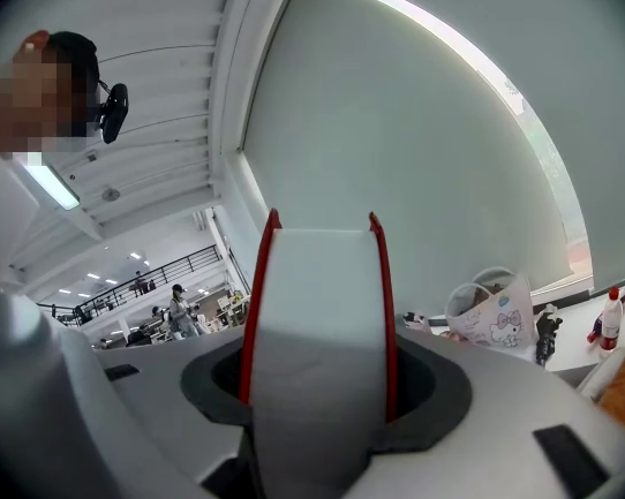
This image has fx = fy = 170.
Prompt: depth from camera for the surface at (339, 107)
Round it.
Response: The depth is 68 centimetres.

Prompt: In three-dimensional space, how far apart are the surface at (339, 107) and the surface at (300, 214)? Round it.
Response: Close to 79 centimetres.

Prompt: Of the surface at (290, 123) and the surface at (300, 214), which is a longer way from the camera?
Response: The surface at (300, 214) is more distant.

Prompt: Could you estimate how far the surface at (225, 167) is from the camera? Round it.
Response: 179 centimetres from the camera.

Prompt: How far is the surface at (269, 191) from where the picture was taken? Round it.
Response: That's 157 centimetres.

